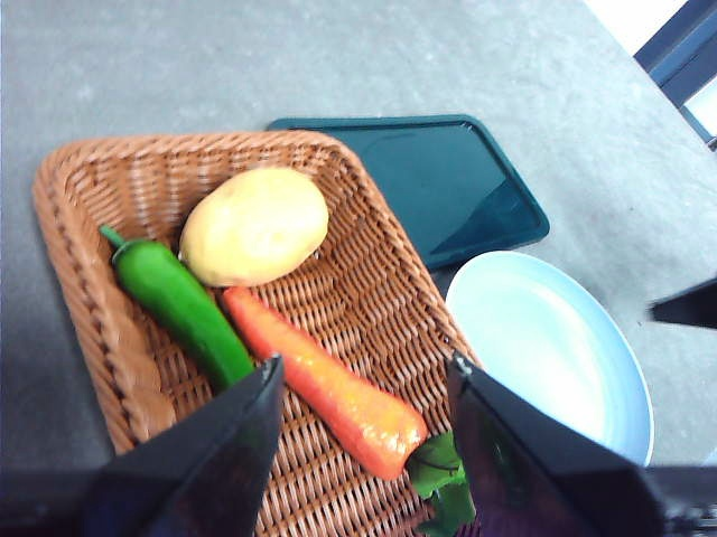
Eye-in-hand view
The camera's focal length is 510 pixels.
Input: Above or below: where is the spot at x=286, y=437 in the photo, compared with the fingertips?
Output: Below.
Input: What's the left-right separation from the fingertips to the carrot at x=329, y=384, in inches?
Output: 0.8 inches left.
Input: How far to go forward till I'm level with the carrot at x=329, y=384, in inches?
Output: About 4.8 inches.
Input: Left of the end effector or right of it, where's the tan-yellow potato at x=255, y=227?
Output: Left.
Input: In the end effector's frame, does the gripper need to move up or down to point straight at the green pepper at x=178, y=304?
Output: Down.
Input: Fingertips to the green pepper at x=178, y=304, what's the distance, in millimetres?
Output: About 165 millimetres.
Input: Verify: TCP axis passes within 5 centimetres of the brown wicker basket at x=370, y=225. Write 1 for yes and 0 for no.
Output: 1
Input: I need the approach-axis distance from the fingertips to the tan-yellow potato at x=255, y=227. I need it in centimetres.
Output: About 15.5 centimetres.
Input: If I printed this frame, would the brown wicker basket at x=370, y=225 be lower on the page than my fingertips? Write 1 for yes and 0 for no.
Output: 0.
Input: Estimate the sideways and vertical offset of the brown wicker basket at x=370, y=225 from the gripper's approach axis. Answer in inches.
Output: 0.1 inches right, then 0.8 inches down.
